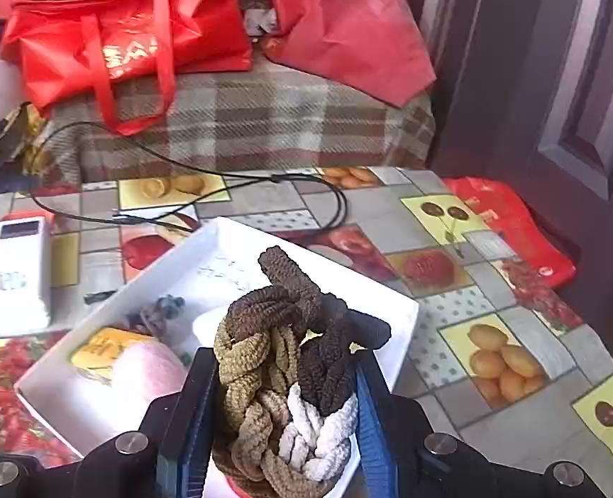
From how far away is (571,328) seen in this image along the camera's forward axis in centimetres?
49.5

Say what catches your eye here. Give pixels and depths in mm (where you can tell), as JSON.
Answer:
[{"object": "white power bank", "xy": [18, 284], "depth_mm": 356}, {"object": "fruit-print oilcloth", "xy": [493, 355], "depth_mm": 452}, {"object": "black cable", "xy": [174, 220]}, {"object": "yellow sponge", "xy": [99, 350], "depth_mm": 318}, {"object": "white tray", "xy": [387, 355]}, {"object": "pink soft ball", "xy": [145, 374], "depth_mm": 271}]

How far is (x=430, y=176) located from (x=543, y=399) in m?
0.46

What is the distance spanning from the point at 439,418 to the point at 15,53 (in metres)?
0.78

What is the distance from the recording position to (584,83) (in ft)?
2.29

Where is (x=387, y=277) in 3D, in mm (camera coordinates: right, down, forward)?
(99, 34, 529)

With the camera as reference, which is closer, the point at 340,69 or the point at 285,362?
the point at 285,362

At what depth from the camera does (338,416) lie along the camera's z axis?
3.80 inches

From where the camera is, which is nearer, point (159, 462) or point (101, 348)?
point (159, 462)

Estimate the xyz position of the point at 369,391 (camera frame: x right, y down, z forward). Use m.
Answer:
(0.014, 0.032, 0.094)

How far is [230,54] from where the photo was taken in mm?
688

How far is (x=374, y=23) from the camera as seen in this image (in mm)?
686

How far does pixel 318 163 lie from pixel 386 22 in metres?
0.29

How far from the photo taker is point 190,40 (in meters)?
0.59

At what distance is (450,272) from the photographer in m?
0.56

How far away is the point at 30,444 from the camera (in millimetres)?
272

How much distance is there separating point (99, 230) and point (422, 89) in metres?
0.60

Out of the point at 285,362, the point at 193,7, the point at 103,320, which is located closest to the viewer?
the point at 285,362
